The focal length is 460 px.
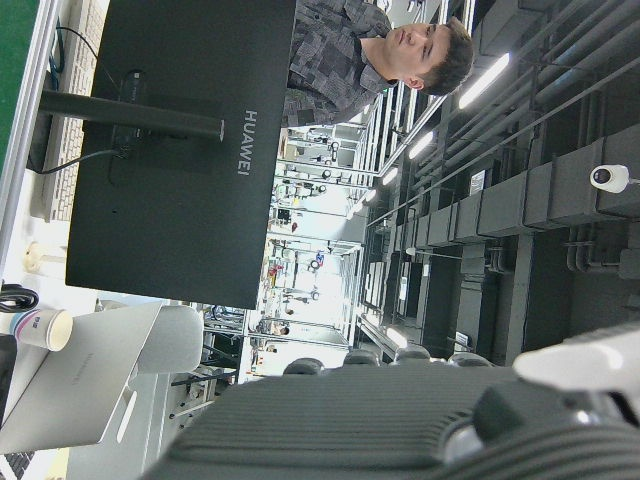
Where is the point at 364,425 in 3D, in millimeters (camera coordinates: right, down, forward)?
(8, 33, 85)

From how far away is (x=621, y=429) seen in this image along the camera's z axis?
2.78 inches

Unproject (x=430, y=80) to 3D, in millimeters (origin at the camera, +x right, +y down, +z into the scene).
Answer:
(295, -441, 1254)

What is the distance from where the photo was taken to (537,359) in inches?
3.64

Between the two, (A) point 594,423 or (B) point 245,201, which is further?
(B) point 245,201

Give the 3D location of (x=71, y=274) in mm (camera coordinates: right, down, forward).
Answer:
(-410, 51, 760)

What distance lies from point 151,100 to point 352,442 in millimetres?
782

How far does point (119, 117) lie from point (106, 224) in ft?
0.585

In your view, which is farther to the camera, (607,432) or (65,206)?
(65,206)

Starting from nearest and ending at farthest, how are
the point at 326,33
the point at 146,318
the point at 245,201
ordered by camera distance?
the point at 245,201
the point at 146,318
the point at 326,33

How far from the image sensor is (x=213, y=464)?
76 millimetres

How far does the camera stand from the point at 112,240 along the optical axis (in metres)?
0.752

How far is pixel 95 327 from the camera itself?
89.5 cm

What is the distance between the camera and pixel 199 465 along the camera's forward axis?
7.5cm

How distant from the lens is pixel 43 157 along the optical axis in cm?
74.9

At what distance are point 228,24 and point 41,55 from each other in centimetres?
46.1

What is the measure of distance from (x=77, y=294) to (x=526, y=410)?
101.4 cm

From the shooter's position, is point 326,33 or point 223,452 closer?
point 223,452

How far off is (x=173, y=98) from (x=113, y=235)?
243mm

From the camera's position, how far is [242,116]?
750mm

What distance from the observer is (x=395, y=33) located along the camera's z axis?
1.229 m

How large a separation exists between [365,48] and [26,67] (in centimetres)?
108.2

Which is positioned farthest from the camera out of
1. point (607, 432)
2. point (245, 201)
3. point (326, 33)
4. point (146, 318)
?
point (326, 33)
